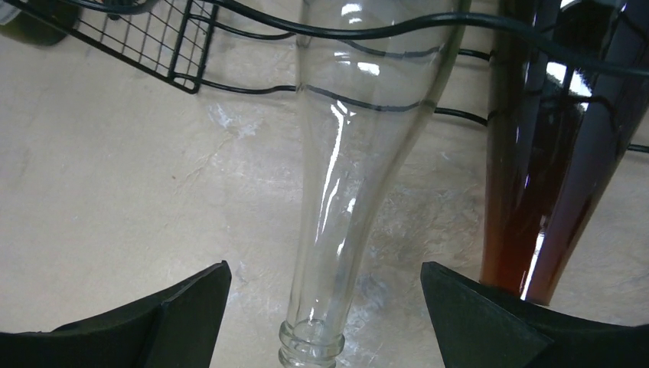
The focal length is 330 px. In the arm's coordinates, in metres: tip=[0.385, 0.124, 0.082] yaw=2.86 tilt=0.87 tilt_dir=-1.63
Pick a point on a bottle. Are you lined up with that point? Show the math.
Bottle: pixel (23, 28)
Going straight down, the gripper lands at: (330, 267)
Error right in the image ≈ -0.253 m
Error up in the image ≈ 0.173 m
Image right, in the arm's axes = (cos(yaw), sin(yaw)) = (cos(2.86), sin(2.86)) = (-0.961, 0.278)
Image up, in the arm's axes = (-sin(yaw), cos(yaw)) = (-0.278, -0.961)
Move = error right × image right + error up × image up = -0.253 × (-0.961, 0.278) + 0.173 × (-0.278, -0.961) = (0.195, -0.237) m
Target = tip + move = (0.385, 0.124) + (0.195, -0.237) = (0.580, -0.113) m
Distance to move = √(0.195² + (-0.237)²) = 0.307 m
Lined up (within 0.02 m)? 0.307 ≥ 0.02, so no
